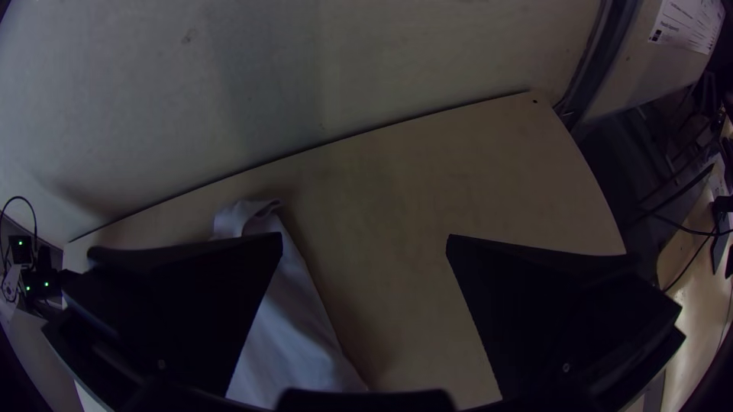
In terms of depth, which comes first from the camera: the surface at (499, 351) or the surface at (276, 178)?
The surface at (499, 351)
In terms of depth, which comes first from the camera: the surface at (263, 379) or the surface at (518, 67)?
The surface at (263, 379)
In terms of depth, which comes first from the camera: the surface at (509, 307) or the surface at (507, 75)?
The surface at (509, 307)
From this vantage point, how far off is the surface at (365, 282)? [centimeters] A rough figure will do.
About 23cm
